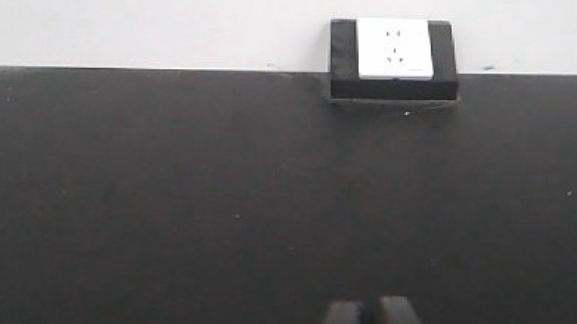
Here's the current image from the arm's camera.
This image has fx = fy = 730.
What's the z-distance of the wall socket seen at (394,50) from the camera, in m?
0.838
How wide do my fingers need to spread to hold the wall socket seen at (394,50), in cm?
8.6
